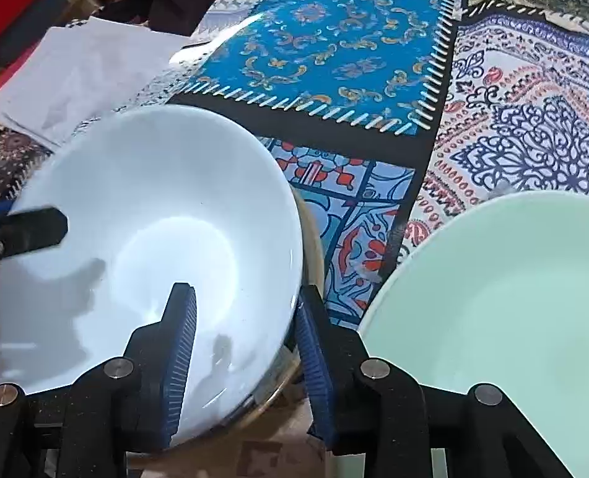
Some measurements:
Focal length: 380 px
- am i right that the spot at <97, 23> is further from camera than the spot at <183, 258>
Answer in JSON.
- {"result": true}
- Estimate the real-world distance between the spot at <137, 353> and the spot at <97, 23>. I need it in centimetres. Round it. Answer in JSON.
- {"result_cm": 72}
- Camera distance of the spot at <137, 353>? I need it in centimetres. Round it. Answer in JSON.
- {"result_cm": 8}
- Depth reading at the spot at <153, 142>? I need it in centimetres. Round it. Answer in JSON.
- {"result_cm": 15}
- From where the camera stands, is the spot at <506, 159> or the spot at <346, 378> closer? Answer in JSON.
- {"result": "spot at <346, 378>"}
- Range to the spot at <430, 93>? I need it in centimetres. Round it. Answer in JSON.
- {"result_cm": 24}
